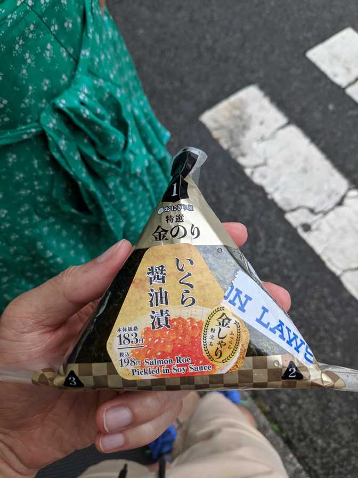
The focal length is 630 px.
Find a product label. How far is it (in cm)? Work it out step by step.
Location: (175, 320)
Endpoints: (167, 245), (182, 375)
Apparent size = √((182 − 167)² + (375 − 245)²) = 131 px
Real size ≈ 4.7 cm
Depth = focal length × real size / apparent size = 630 × 4.7 / 131 = 22.6 cm
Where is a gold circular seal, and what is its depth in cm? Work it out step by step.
Location: (225, 338)
Endpoints: (217, 307), (233, 371)
Apparent size = √((233 − 217)² + (371 − 307)²) = 66 px
Real size ≈ 2.3 cm
Depth = focal length × real size / apparent size = 630 × 2.3 / 66 = 22.0 cm
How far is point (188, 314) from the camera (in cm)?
22.3
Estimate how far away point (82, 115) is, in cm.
27.5
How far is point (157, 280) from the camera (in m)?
0.23
